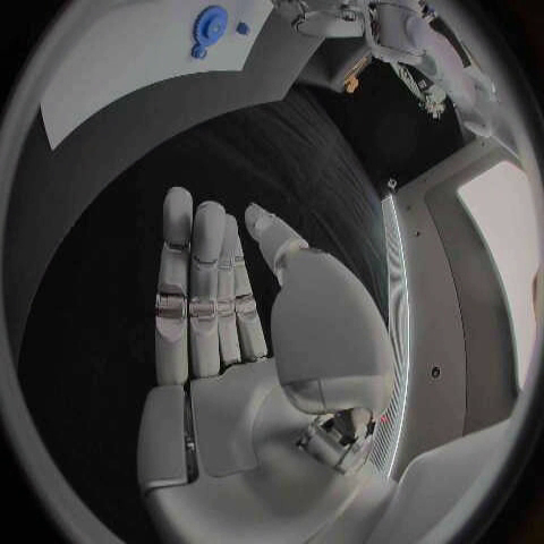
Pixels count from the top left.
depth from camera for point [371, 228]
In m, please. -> About 1.577 meters.
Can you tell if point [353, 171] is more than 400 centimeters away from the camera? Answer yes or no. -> No.
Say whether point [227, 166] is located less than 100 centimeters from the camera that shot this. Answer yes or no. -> Yes.
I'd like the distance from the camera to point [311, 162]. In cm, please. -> About 110.0 centimeters.
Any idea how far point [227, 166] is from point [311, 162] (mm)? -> About 749 millimeters.
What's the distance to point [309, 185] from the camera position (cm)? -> About 102.9 centimeters.
